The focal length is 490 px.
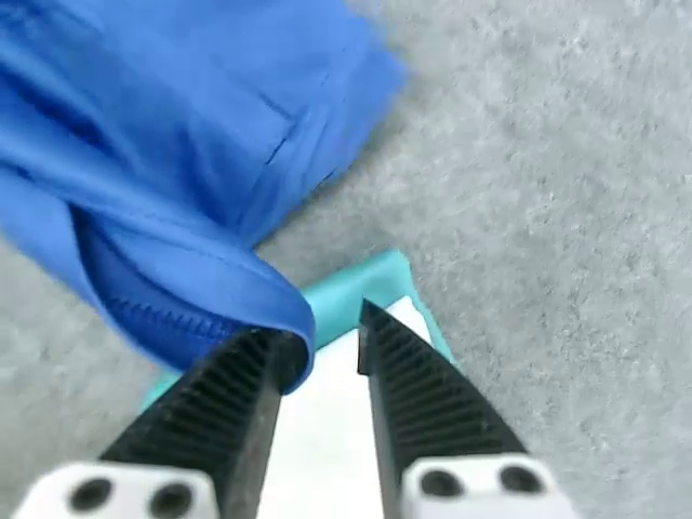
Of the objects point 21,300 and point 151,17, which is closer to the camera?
point 151,17

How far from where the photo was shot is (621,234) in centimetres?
25.3

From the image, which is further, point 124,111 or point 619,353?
point 619,353

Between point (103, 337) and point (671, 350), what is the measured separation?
12.23 inches

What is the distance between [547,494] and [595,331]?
23.0 centimetres

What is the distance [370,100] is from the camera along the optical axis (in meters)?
0.193

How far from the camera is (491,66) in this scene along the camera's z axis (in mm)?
206

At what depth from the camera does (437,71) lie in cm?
20.3

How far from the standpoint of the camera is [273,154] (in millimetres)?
196

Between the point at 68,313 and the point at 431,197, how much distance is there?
0.539ft

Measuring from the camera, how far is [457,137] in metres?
0.214

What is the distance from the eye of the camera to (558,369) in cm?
27.9

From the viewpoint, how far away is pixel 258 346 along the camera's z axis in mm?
114

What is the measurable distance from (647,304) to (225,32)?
25.7 cm

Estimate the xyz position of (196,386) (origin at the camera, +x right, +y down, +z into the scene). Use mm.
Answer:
(-29, 26, 98)

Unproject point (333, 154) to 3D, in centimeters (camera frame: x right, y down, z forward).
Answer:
(-0.3, -4.0, 19.6)

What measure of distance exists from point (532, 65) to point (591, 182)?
67mm

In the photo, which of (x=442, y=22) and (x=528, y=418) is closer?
(x=442, y=22)

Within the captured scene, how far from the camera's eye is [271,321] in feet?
0.404

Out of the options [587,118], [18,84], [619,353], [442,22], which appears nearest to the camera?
[18,84]

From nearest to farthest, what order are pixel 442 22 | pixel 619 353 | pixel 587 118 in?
pixel 442 22 → pixel 587 118 → pixel 619 353

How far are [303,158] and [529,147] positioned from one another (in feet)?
0.344

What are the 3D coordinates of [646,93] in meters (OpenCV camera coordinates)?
(0.140, -0.073, 0.226)
